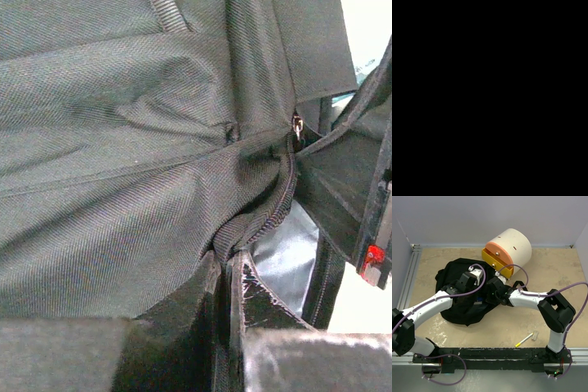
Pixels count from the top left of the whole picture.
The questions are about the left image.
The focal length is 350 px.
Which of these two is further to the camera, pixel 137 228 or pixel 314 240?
pixel 314 240

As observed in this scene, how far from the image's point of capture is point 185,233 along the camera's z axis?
188 millimetres

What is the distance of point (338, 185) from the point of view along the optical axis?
0.16m

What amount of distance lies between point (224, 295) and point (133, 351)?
0.07 m

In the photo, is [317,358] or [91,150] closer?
[317,358]

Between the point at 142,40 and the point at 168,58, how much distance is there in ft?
0.04

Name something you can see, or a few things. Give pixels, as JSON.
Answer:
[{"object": "zipper", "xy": [288, 192]}]

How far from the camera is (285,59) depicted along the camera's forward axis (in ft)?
0.56

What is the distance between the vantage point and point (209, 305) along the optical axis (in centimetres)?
9.0

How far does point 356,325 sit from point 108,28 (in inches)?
10.02

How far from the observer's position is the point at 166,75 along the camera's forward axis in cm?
15.7

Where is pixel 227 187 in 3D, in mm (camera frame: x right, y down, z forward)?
(16, -4, 172)

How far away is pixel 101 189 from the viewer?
18.6 centimetres

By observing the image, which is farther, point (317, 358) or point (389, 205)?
point (389, 205)

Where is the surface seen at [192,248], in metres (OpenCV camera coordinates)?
(-0.001, 0.028, 0.191)

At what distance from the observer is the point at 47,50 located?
16.0 centimetres

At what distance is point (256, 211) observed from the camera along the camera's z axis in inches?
6.75

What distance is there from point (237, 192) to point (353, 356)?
5.63 inches
